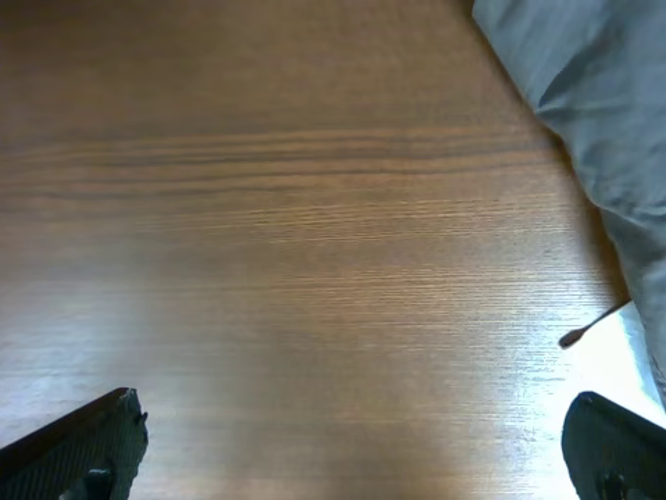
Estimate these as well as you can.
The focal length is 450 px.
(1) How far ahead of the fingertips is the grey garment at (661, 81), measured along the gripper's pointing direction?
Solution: The grey garment at (661, 81): 0.152 meters.
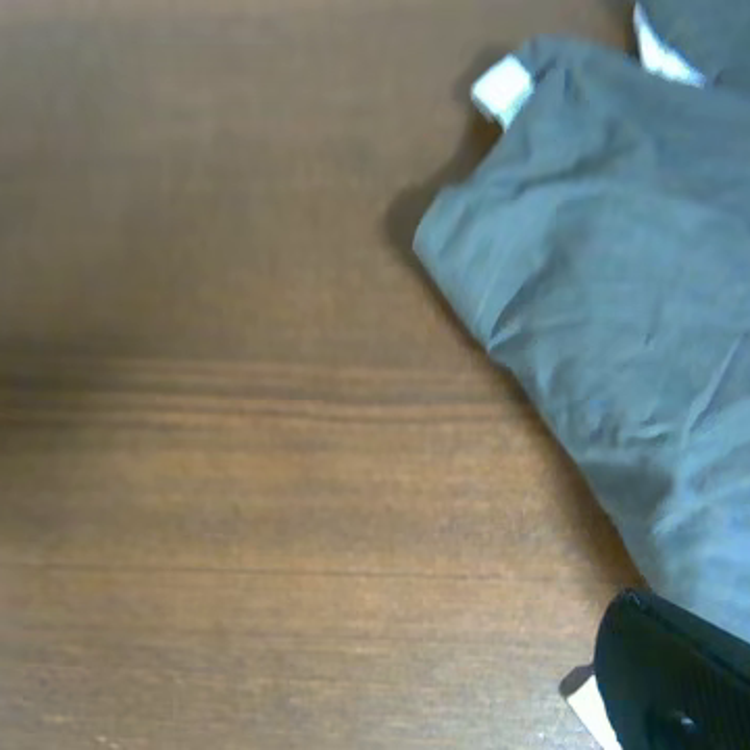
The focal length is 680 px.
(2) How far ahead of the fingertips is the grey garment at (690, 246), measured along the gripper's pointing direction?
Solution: The grey garment at (690, 246): 0.226 meters.
